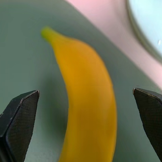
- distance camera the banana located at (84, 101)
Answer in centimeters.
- 9.2 cm
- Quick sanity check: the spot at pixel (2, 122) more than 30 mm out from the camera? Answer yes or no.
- Yes
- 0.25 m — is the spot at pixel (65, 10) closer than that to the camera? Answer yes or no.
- Yes
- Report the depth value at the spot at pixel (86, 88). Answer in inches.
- 3.7 in
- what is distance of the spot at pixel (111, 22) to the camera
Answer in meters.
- 0.153 m
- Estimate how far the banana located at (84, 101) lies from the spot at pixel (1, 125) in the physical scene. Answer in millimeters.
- 51 mm
